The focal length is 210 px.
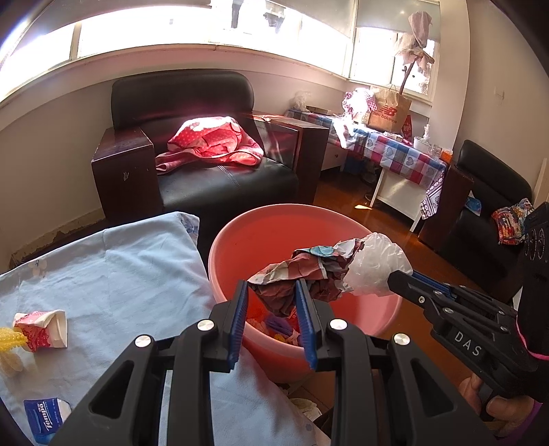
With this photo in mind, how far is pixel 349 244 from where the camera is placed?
0.490ft

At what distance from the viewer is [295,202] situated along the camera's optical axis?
0.962 metres

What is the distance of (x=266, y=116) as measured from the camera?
924 mm

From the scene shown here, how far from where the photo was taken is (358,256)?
0.174 m

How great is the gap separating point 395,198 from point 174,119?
1.433 meters

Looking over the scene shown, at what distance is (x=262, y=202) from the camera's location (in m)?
0.783

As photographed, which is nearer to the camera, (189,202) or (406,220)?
(189,202)

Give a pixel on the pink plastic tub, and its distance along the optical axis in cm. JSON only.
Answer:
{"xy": [237, 240], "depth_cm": 27.1}

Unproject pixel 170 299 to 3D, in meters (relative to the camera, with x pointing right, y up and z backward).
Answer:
(-0.114, -0.074, -0.208)

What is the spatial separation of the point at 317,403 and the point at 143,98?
1.388 meters

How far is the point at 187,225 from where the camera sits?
317 millimetres

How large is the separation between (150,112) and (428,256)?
175.0 centimetres

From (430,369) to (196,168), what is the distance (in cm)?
84.7

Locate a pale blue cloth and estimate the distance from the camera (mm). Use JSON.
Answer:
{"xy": [120, 268], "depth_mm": 227}

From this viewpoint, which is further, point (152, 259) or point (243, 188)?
point (243, 188)

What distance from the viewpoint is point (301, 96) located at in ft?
5.119

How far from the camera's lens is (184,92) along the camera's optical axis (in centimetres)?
82.8

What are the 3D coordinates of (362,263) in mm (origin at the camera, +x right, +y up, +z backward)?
(77, -26, -169)

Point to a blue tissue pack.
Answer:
[43, 417]

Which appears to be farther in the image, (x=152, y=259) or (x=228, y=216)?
(x=228, y=216)

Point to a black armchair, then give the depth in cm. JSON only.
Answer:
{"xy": [206, 172], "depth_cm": 74.6}
